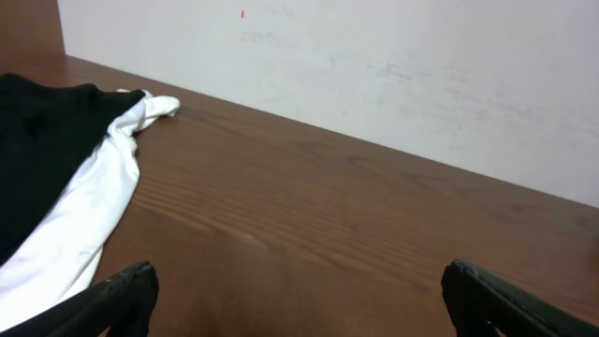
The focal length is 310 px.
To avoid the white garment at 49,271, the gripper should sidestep right.
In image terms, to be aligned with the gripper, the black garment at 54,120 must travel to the right.
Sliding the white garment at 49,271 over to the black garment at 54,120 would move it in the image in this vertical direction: up.
